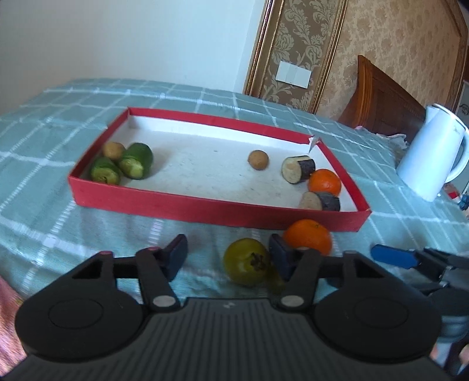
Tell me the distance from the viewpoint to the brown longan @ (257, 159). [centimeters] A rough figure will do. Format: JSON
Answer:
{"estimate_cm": 27}
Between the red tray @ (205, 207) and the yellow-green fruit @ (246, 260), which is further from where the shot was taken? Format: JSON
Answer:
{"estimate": "red tray"}
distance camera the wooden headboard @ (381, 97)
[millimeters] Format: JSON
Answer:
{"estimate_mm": 974}
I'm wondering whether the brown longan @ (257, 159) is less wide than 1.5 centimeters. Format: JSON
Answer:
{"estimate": false}
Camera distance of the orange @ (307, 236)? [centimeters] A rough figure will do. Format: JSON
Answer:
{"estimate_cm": 16}
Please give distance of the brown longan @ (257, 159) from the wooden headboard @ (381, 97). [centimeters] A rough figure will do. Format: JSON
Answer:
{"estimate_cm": 121}
